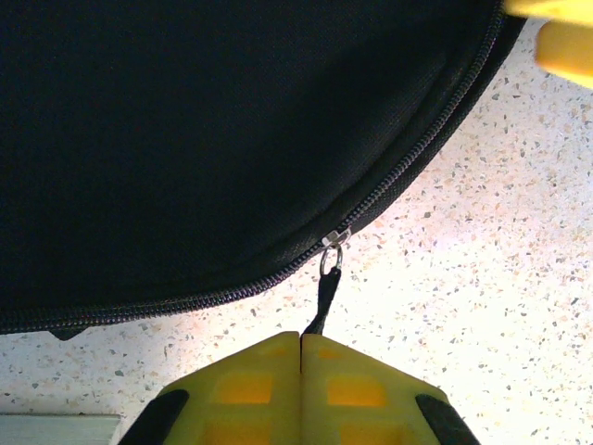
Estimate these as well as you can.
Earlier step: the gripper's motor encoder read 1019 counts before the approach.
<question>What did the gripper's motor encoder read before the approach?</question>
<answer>It read 1019 counts.</answer>
<question>Which sits closer to the camera, the slider at 334,239 or the speckled counter at 482,307, in this frame?</question>
<answer>The slider</answer>
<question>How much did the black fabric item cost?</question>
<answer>The photo can't show what it cost, so I can't tell.</answer>
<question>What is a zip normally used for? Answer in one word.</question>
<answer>Fastening</answer>
<question>Distance of the slider at 334,239 relative to the zip track at 424,141 (millimeters)?</question>
<answer>Approx. 46 millimeters</answer>
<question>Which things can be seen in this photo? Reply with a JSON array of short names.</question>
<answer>["black fabric item", "zipper", "zipper pull", "speckled surface", "yellow gripper fingers"]</answer>
